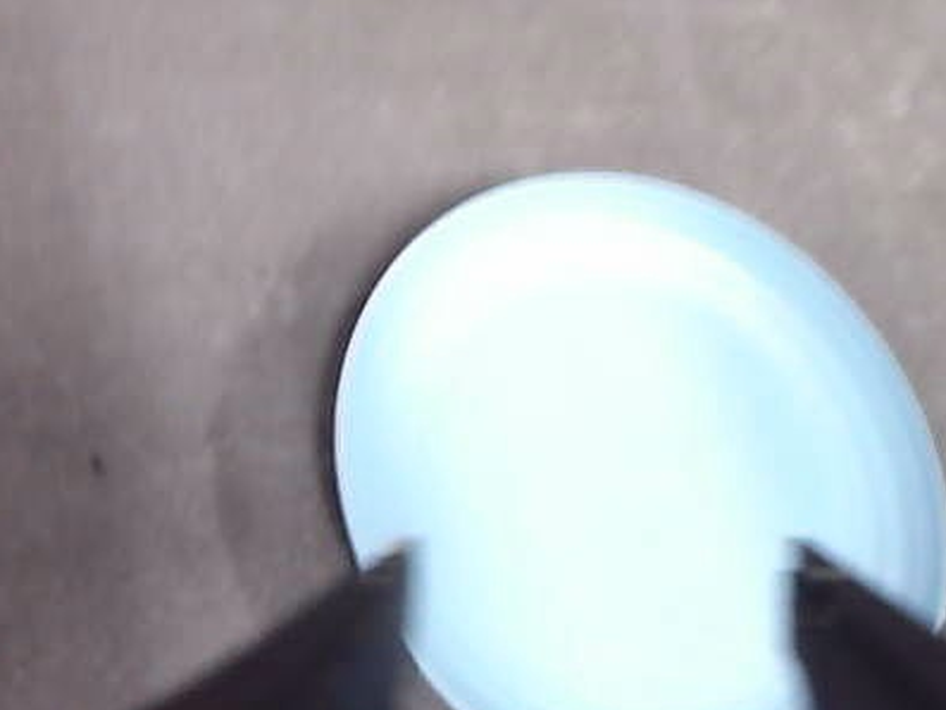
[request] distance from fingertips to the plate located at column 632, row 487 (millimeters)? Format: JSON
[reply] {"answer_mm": 205}
